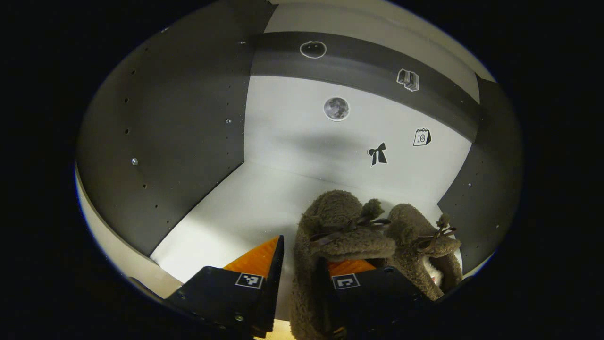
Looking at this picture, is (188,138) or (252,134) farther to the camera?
(252,134)

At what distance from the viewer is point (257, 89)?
22.6 centimetres

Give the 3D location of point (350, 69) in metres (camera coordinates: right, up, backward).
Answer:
(0.081, 0.190, -0.180)

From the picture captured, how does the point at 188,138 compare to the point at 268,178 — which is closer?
the point at 188,138

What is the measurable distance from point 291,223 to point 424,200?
0.35 metres

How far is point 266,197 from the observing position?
0.23 m

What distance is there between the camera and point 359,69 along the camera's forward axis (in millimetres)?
177

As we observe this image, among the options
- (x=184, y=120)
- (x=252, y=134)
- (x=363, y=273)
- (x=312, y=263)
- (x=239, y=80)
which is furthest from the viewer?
(x=252, y=134)

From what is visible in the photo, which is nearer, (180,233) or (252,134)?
(180,233)

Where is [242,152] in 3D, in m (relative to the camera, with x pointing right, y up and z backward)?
(-0.123, 0.048, -0.299)

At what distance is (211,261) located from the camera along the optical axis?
113 millimetres

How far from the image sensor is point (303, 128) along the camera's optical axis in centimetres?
25.9

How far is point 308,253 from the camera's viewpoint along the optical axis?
105 millimetres

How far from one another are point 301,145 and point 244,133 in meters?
0.12

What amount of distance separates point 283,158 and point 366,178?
0.18 metres

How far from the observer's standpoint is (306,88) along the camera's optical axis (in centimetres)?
21.5

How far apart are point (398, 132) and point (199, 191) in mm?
346

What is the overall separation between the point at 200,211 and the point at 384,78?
14.42 inches

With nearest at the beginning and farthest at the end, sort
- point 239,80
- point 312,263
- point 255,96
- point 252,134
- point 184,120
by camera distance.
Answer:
1. point 312,263
2. point 184,120
3. point 239,80
4. point 255,96
5. point 252,134

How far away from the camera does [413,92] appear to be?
6.80 inches

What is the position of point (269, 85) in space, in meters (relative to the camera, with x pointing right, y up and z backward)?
(-0.055, 0.174, -0.219)

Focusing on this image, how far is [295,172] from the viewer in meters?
0.32

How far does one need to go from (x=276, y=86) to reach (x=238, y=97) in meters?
0.07
